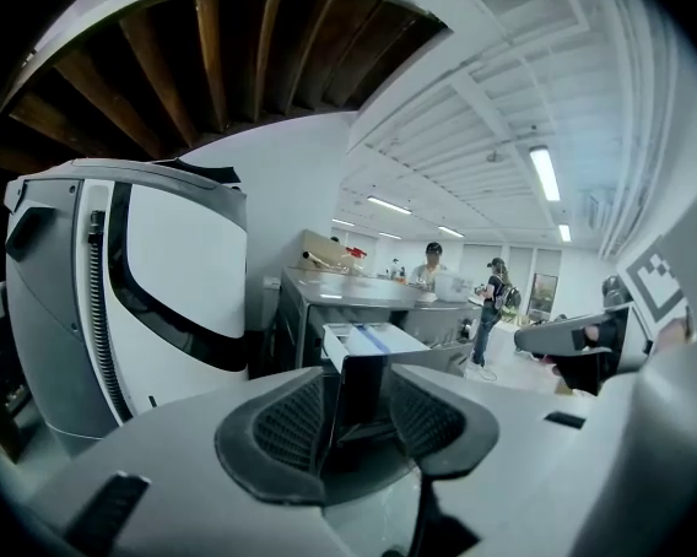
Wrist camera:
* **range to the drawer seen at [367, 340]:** 1.0 feet
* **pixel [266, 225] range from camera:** 4.8 feet
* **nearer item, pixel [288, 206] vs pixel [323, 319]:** pixel [323, 319]
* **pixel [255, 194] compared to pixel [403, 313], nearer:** pixel [403, 313]
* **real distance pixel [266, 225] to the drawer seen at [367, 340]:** 4.8 feet
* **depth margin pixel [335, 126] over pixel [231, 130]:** 1.5 feet
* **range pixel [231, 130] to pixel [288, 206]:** 2.6 feet
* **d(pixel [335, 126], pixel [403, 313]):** 6.5 feet
